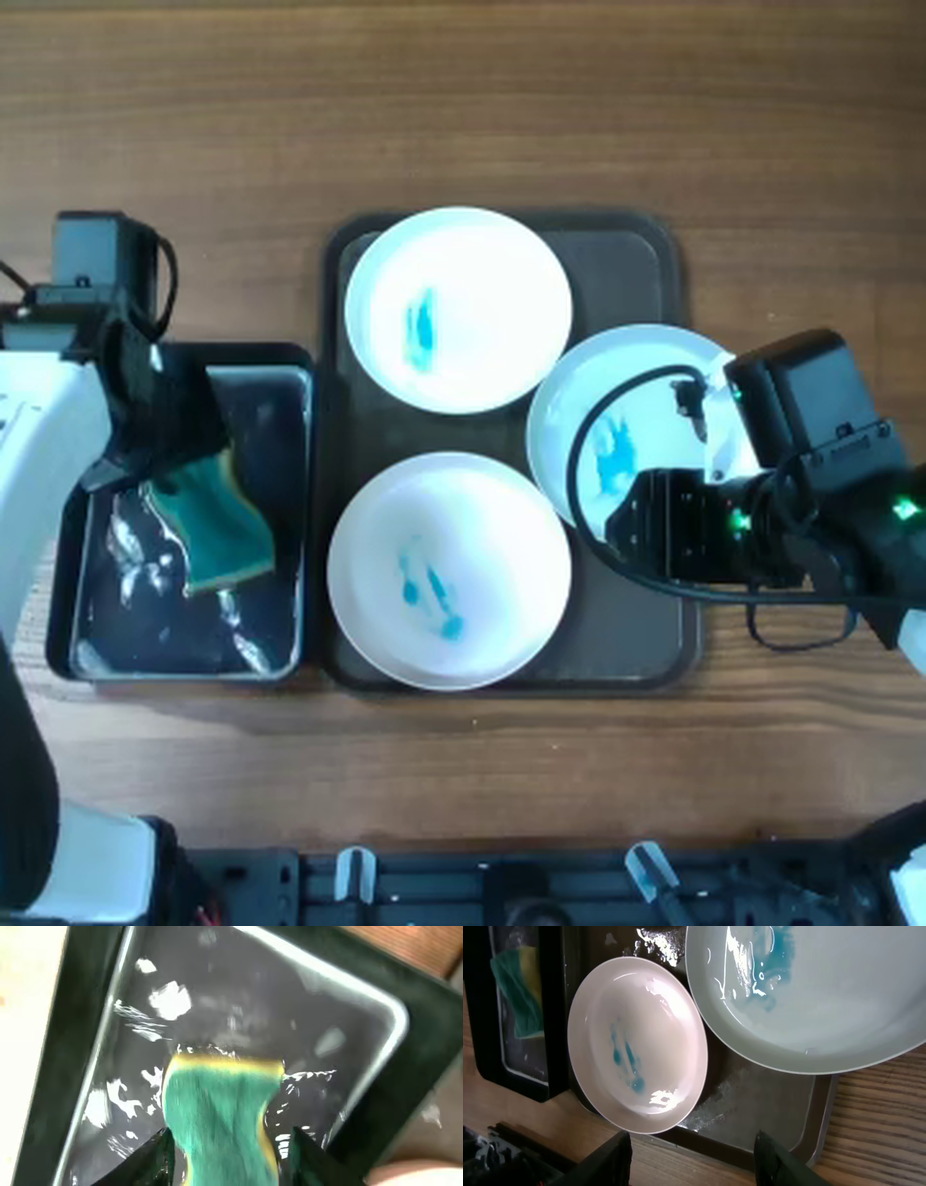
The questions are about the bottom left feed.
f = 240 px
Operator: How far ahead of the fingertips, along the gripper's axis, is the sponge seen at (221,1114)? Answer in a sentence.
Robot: Along the tool axis, the sponge seen at (221,1114) sits beyond the tool tip by 3.7 centimetres.
